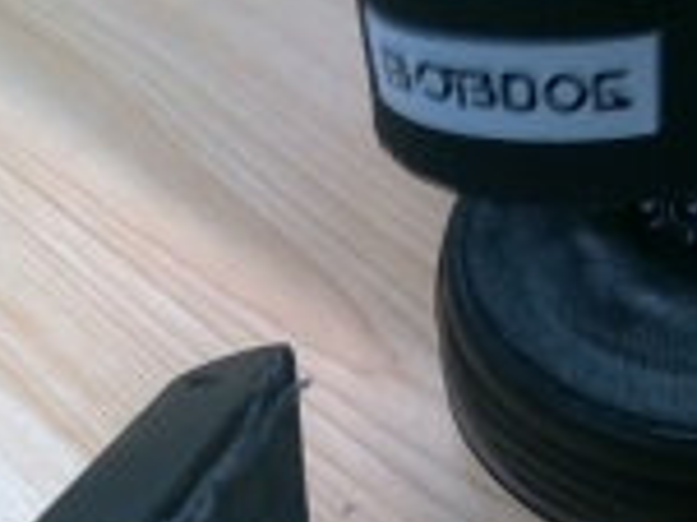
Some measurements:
[INFO] the point at [246, 228] camera depth: 17.7 cm
[INFO] depth to the point at [293, 210]: 17.7 cm
[INFO] farthest of the point at [214, 455] and the point at [163, 150]: the point at [163, 150]
